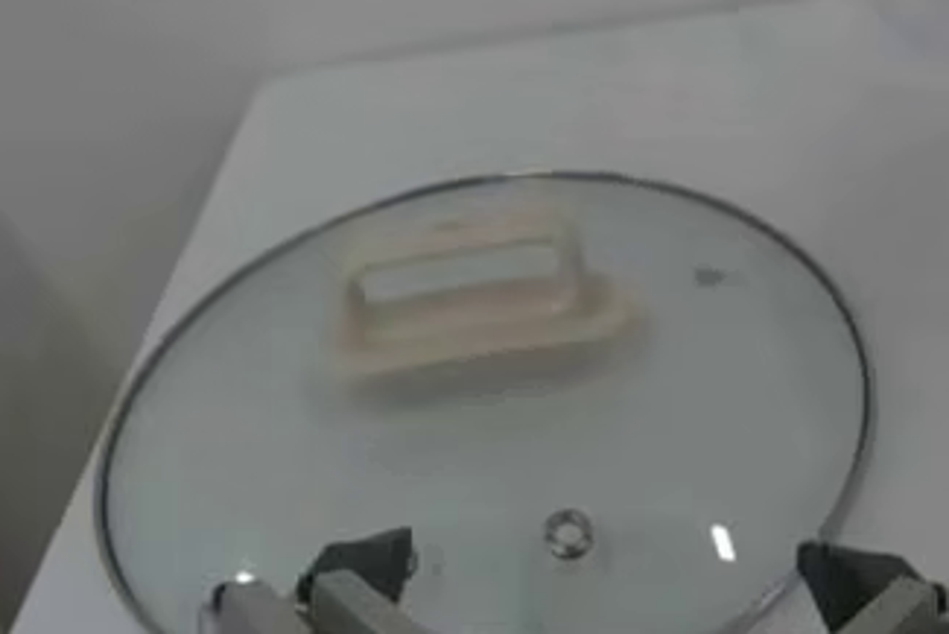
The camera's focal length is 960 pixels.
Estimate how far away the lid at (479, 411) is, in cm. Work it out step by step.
Physical size ~ 28.0 cm
Endpoints: (111, 427), (869, 395)
Size in the image = sqrt((869 - 111)**2 + (427 - 395)**2) = 759 px
Depth = focal length * physical size / size in the image = 960 * 28.0 / 759 = 35.4 cm
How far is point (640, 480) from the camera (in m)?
0.314
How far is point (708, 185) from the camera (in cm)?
45.4
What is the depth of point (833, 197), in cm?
43.6
